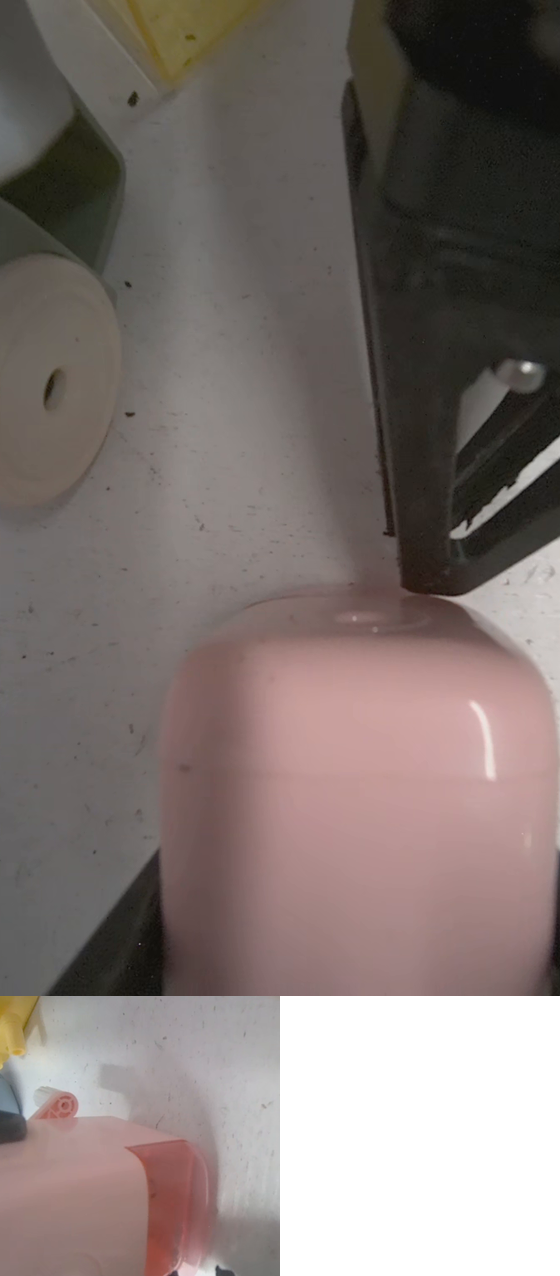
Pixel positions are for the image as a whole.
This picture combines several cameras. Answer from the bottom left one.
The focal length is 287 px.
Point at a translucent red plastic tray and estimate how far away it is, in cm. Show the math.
Pixel: (167, 1202)
Edge pixels: (166, 1141), (181, 1264)
Apparent size = √((181 - 166)² + (1264 - 1141)²) = 124 px
True size ≈ 4.6 cm
Distance = focal length × true size / apparent size = 287 × 4.6 / 124 = 10.6 cm
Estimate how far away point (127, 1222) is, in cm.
8.2
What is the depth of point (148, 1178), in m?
0.09
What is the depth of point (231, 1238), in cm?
10.1
